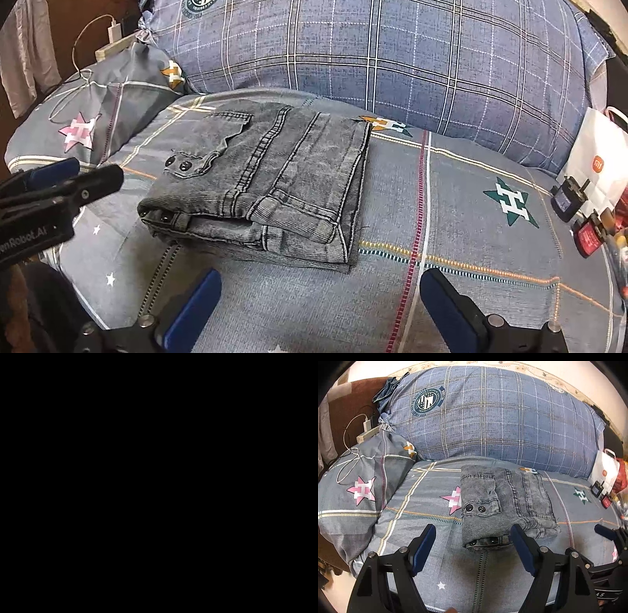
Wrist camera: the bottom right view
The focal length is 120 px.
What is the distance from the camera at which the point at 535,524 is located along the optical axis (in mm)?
184

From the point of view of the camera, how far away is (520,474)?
0.294m

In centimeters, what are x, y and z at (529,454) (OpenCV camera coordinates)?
(23.8, -16.5, 43.6)

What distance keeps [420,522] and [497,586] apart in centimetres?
20.8

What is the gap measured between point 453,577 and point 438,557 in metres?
0.048

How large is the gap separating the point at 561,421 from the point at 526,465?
287 mm

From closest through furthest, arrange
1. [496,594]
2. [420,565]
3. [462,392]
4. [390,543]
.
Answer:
1. [420,565]
2. [496,594]
3. [390,543]
4. [462,392]

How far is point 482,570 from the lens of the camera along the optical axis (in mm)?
183

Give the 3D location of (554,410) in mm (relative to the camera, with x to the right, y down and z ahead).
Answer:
(358, -360, 328)

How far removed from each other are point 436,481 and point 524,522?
0.266 meters

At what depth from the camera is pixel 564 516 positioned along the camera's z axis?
0.245m

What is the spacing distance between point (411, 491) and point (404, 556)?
29.2cm

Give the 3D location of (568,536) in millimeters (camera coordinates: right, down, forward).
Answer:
(232, 103, 207)

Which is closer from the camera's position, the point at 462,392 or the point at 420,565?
the point at 420,565

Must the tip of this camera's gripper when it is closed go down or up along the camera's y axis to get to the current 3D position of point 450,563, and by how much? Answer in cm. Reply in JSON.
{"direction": "down", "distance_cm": 9.2}

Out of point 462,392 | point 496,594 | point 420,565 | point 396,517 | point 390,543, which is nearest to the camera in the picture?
point 420,565

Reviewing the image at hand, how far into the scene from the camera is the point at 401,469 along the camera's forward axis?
351 mm

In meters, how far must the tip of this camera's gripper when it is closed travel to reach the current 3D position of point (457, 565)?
0.115

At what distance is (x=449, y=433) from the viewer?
408 mm

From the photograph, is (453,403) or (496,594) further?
(453,403)

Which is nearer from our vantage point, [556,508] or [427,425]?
[556,508]

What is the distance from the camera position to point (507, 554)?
0.201 meters

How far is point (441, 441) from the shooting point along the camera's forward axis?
422 millimetres

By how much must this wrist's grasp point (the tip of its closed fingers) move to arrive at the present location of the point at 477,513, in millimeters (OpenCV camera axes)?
(10, 0, 74)

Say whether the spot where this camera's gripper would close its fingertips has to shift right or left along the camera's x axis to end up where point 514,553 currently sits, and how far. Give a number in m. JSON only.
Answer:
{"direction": "right", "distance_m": 0.083}

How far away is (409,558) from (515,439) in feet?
1.566

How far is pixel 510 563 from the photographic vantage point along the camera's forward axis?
0.191 m
